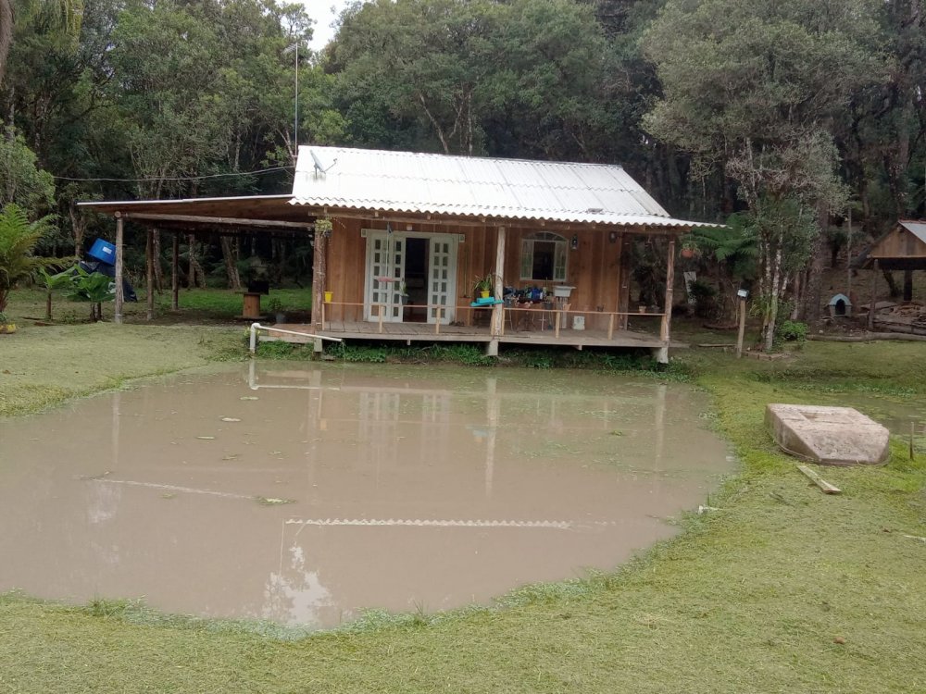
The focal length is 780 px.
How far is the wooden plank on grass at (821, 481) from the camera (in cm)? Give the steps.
Edge pixels: (797, 465), (838, 494)
Physical span ≈ 44.2 cm
Span in the image = √((838 - 797)² + (494 - 465)²) = 50 px
Depth = focal length · physical span / span in the image = 780 · 44.2 / 50 = 689.5 cm
